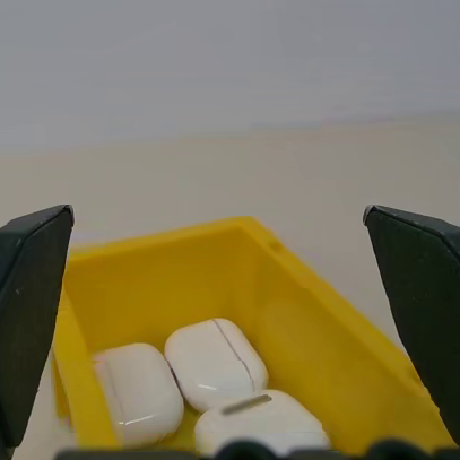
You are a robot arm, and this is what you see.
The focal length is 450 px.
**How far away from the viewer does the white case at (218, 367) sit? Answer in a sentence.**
From the viewpoint of this photo, the white case at (218, 367) is 22.1 cm away.

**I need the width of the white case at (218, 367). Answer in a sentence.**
To fit around the white case at (218, 367), the fingers should spread 4.2 cm.

